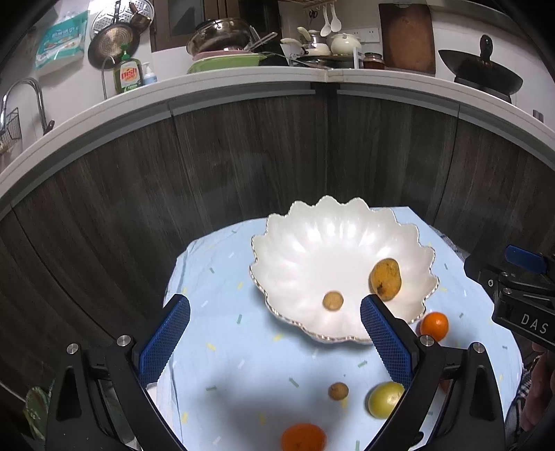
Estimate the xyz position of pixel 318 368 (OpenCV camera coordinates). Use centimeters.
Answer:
(5.4, 16.5, 22.3)

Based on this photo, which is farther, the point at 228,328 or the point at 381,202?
the point at 381,202

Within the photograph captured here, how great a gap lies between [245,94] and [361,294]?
45.3 cm

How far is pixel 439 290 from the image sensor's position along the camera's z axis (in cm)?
27.6

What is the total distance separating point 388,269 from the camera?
0.283 m

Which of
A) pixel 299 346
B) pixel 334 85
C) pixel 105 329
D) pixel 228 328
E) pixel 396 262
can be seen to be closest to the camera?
pixel 299 346

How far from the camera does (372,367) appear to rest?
211 mm

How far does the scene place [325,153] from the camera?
636 millimetres

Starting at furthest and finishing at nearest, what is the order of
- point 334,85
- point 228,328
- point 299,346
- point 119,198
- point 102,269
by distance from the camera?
point 334,85
point 102,269
point 119,198
point 228,328
point 299,346

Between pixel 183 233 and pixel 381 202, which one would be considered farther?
pixel 381 202

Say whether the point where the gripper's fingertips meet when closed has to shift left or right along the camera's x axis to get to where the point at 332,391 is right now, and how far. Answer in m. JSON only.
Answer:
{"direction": "right", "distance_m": 0.065}

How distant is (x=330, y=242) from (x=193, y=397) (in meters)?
0.338

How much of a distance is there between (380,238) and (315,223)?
0.417 feet

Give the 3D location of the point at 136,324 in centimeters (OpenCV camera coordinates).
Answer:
(-38.6, 24.9, 46.8)

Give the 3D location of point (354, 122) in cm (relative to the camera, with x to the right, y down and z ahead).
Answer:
(22.1, -31.1, 50.1)

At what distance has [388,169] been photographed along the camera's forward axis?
19.32 inches

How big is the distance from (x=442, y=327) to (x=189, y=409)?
0.337m

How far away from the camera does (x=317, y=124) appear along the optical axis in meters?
0.558

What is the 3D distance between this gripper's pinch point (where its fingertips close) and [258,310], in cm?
18.5

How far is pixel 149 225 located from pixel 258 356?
33.9cm

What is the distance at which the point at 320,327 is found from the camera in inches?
10.11

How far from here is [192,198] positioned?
437 mm

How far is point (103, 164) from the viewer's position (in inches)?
10.99

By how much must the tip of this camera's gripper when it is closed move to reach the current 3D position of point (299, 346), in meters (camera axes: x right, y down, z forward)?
(0.032, 0.109, 0.121)

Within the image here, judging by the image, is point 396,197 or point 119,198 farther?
point 396,197

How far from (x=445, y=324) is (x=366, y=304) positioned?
217mm

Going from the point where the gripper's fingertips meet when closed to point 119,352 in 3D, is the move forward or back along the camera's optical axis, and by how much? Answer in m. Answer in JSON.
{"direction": "back", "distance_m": 0.076}
